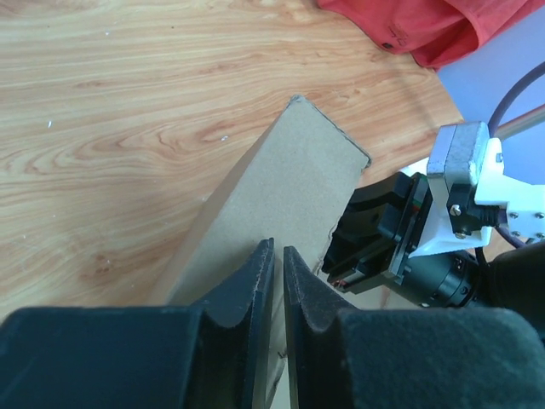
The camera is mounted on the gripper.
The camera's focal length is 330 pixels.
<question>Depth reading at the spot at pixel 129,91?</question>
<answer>approx. 33.9cm</answer>
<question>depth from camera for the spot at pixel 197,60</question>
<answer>approx. 39.4cm</answer>
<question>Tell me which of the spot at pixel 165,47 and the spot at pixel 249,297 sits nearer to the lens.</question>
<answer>the spot at pixel 249,297</answer>
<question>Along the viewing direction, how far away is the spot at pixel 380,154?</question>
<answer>approx. 49.8cm</answer>
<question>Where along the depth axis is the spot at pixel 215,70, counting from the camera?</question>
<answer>approx. 40.2cm</answer>
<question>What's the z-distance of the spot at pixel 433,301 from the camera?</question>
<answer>approx. 23.1cm</answer>
